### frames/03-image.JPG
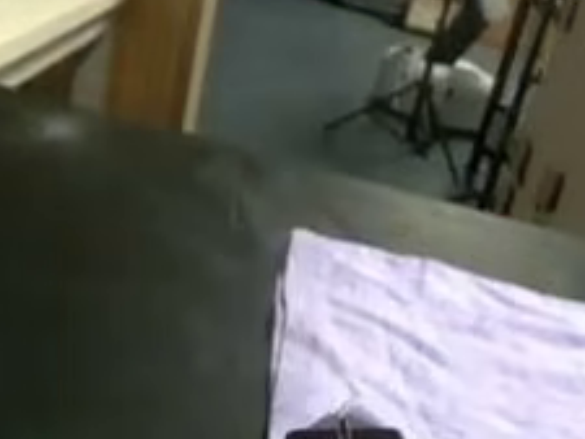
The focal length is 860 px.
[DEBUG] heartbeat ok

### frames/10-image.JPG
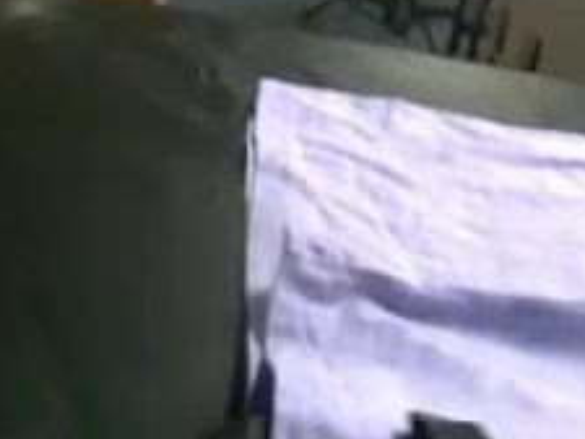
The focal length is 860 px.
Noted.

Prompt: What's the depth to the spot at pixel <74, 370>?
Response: 10.3 in

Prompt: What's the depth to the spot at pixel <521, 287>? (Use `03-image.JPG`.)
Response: 18.9 in

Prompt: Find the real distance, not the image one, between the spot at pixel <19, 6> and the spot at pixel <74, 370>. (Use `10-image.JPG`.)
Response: 13.5 in

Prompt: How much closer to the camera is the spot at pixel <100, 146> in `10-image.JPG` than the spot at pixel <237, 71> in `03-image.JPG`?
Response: 137.8 in

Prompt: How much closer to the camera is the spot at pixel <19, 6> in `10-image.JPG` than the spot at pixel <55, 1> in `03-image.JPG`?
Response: 13.6 in

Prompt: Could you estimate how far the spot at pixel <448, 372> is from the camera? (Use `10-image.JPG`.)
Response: 11.2 in

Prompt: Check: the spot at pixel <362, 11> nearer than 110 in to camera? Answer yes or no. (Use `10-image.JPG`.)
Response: no

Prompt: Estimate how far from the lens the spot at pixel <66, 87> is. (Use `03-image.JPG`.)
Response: 44.1 in

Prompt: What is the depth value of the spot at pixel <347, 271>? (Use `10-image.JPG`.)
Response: 12.1 in

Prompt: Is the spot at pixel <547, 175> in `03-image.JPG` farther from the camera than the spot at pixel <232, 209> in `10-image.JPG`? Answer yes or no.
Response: yes

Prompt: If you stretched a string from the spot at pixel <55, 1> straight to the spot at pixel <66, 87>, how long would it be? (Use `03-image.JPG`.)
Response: 9.8 in

